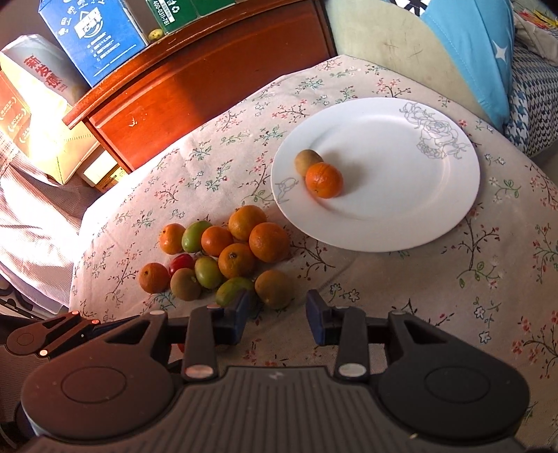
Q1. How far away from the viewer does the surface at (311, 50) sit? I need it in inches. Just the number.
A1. 14.9

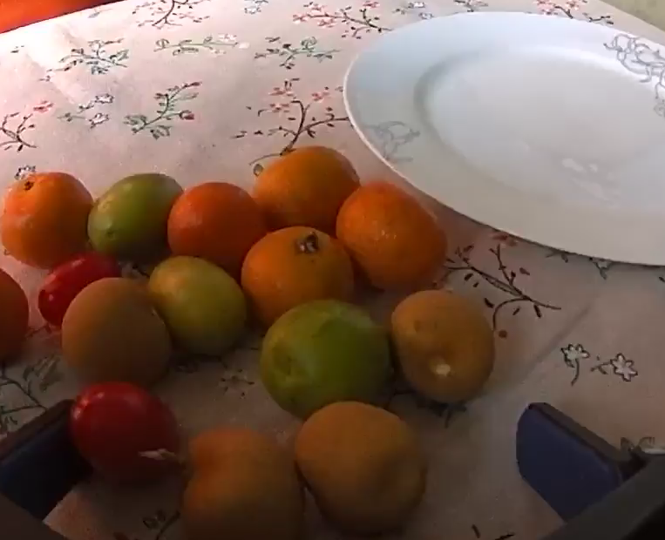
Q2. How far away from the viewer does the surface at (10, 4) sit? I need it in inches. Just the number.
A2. 14.0

